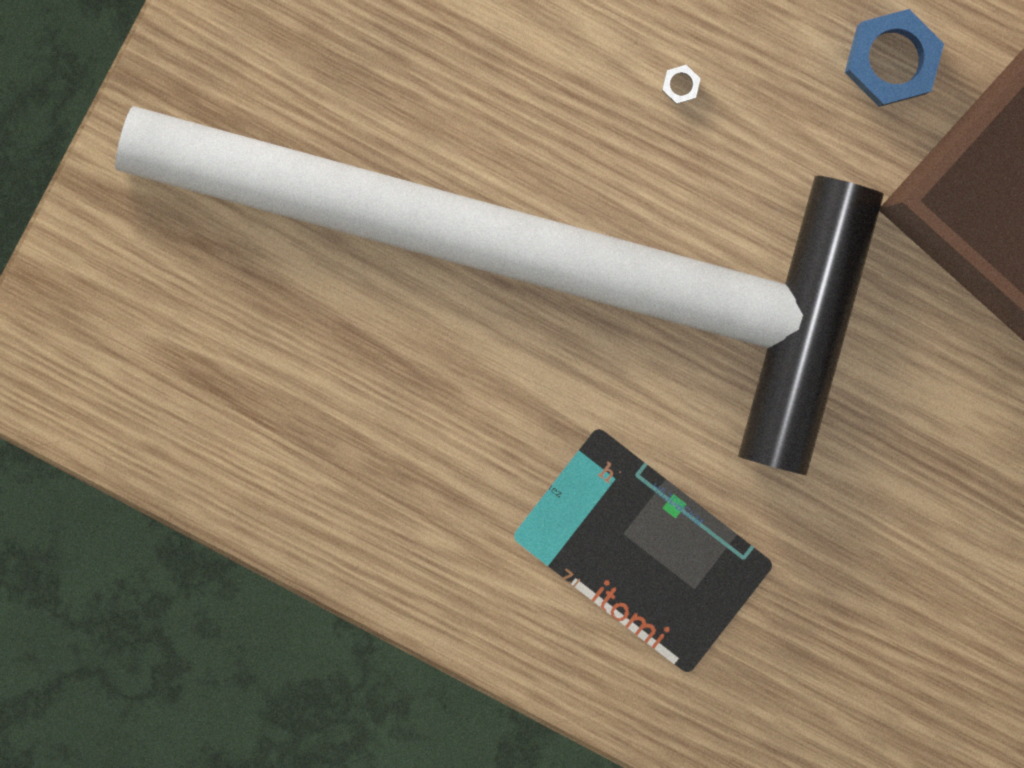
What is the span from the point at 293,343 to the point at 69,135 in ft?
2.498

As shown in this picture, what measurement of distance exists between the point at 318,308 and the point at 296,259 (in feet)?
0.067

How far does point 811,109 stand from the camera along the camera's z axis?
119.0 centimetres

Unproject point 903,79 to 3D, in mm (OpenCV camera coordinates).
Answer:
(149, -116, 1190)

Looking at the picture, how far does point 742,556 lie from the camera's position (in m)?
1.193

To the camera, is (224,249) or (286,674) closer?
(224,249)

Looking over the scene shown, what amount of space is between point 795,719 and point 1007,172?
8.80 inches

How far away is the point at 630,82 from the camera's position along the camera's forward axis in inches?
46.86

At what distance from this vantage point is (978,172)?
3.897 ft

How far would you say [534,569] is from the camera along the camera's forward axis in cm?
119.4

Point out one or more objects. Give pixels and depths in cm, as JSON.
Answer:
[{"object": "card", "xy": [643, 550], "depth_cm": 119.3}, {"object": "hammer", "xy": [564, 257], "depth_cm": 116.6}]

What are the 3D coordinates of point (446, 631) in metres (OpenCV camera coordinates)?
(-0.025, 0.095, 1.194)

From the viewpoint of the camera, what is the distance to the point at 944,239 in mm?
1116

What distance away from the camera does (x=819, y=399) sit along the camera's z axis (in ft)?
3.839

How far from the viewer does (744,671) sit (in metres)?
1.194

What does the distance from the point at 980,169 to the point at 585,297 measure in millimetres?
158

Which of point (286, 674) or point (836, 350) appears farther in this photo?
point (286, 674)
